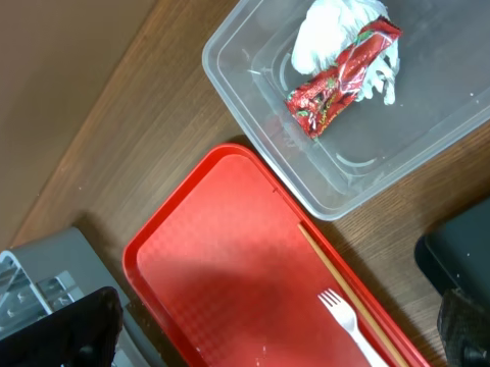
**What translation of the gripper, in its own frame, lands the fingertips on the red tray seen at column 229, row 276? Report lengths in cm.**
left: 6.9 centimeters; down: 22.6 centimeters; forward: 27.7 centimeters

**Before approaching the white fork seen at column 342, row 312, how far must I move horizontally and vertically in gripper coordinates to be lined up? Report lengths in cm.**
right: 7.1 centimeters; down: 22.2 centimeters

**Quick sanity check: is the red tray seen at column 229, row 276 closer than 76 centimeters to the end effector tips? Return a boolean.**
true

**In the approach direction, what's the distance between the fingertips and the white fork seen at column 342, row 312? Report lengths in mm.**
212 millimeters

